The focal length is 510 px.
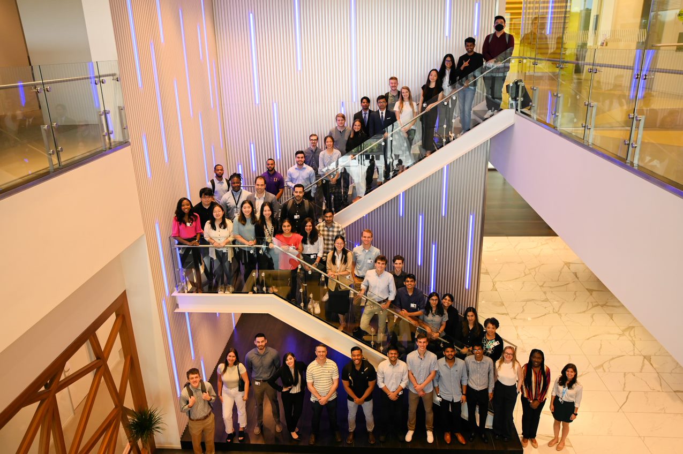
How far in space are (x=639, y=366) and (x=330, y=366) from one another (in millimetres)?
6119

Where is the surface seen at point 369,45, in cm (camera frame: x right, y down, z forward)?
(59, -382, 1062)

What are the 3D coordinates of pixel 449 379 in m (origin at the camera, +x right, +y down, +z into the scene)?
(1.55, 2.20, 7.29)

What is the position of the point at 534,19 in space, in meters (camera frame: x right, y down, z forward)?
(3.43, -3.70, 8.98)

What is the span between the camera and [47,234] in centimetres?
463

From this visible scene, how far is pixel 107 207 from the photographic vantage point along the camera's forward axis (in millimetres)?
5770

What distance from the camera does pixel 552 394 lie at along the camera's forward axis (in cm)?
713

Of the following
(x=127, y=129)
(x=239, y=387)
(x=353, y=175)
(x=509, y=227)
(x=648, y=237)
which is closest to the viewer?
(x=648, y=237)

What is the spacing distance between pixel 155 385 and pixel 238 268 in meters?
2.14

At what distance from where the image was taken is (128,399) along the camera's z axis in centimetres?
727

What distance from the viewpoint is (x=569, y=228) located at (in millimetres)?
5770

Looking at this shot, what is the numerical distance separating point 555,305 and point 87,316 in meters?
9.80

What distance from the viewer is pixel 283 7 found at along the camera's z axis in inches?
412

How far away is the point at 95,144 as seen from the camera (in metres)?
5.59

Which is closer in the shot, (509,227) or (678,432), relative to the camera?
(678,432)

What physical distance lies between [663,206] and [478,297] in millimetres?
8417

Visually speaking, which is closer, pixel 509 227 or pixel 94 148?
pixel 94 148

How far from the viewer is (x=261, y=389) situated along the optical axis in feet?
25.2

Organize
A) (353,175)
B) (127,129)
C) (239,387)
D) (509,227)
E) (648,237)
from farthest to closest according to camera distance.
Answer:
(509,227) > (353,175) > (239,387) > (127,129) > (648,237)

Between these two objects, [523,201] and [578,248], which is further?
[523,201]

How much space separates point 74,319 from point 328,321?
3477 mm

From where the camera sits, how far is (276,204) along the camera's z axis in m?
8.68

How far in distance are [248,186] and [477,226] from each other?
16.5ft
